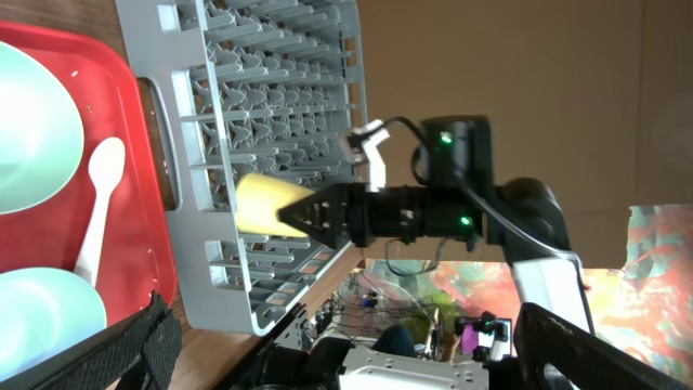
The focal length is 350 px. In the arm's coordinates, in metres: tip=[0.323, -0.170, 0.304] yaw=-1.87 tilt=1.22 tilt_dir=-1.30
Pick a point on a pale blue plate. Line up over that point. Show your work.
Pale blue plate: pixel (51, 303)
Where the gripper would land: left of the image
Error right in the image ≈ 0.082 m
Error up in the image ≈ -0.044 m
Image right, in the arm's axes = (cos(yaw), sin(yaw)) = (cos(-1.87), sin(-1.87)) = (-0.295, -0.956)
Image up, in the arm's axes = (-sin(yaw), cos(yaw)) = (0.956, -0.295)
Move = error right × image right + error up × image up = 0.082 × (-0.295, -0.956) + (-0.044) × (0.956, -0.295) = (-0.066, -0.065) m
Goal = tip + move = (0.323, -0.170) + (-0.066, -0.065) = (0.257, -0.235) m
Distance to move = √((-0.066)² + (-0.065)²) = 0.093 m
Already lined up (within 0.02 m)? 0.093 ≥ 0.02, so no
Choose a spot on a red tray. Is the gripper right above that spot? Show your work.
Red tray: pixel (44, 231)
Where the gripper would land: left of the image
Error right in the image ≈ 0.082 m
Error up in the image ≈ 0.015 m
Image right, in the arm's axes = (cos(yaw), sin(yaw)) = (cos(-1.87), sin(-1.87)) = (-0.295, -0.956)
Image up, in the arm's axes = (-sin(yaw), cos(yaw)) = (0.956, -0.295)
Move = error right × image right + error up × image up = 0.082 × (-0.295, -0.956) + 0.015 × (0.956, -0.295) = (-0.010, -0.083) m
Goal = tip + move = (0.323, -0.170) + (-0.010, -0.083) = (0.313, -0.253) m
Distance to move = √((-0.010)² + (-0.083)²) = 0.084 m
Lined up (within 0.02 m)? 0.084 ≥ 0.02, so no
